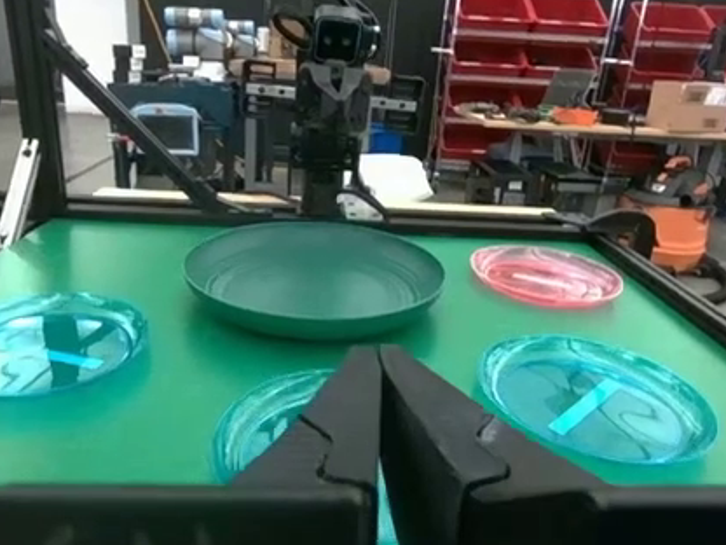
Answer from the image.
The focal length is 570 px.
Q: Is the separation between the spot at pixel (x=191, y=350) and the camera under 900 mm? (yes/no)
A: Yes.
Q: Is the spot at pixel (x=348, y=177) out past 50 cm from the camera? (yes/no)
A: Yes.
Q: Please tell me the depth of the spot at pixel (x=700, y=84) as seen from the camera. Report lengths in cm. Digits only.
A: 274.0
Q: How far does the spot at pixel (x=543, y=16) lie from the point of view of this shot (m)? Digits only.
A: 3.368
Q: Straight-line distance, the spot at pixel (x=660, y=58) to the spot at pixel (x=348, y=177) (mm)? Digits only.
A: 3505
